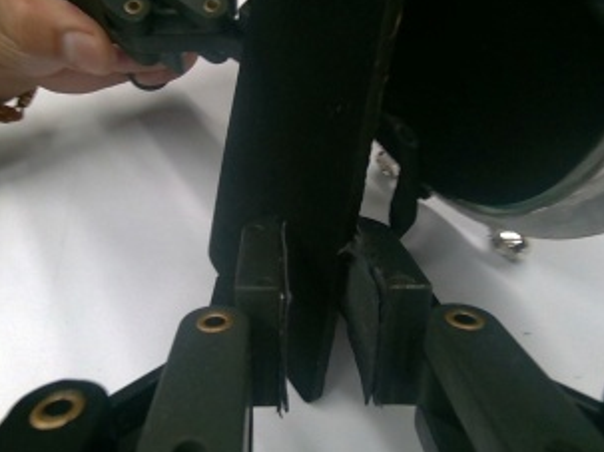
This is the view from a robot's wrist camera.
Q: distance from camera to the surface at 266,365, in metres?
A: Somewhere near 0.07 metres.
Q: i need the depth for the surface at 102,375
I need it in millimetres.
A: Close to 149 millimetres.
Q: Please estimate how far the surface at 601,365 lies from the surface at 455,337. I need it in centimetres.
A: I get 8 centimetres.
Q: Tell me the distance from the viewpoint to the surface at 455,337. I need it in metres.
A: Somewhere near 0.06 metres.
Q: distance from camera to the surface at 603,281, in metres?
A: The depth is 0.14 metres.
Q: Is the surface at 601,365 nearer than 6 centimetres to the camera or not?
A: No.
